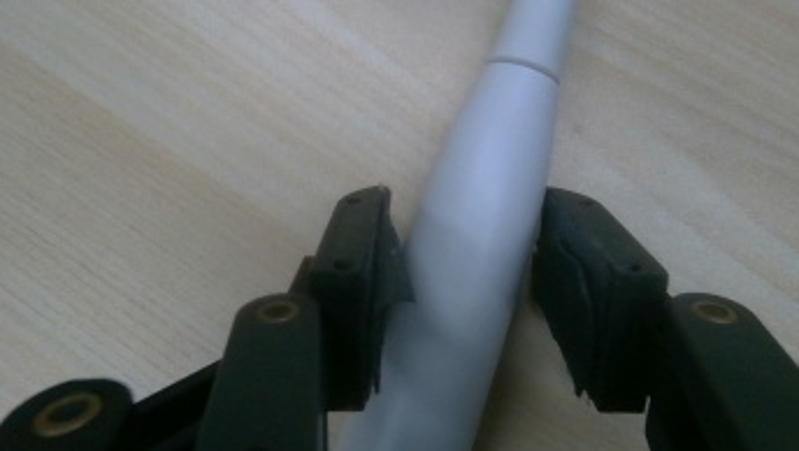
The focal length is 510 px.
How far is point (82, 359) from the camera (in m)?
0.121
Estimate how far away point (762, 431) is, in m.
0.048
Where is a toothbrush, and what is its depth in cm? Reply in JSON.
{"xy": [519, 112], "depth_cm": 9.2}
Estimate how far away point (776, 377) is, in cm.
5.5
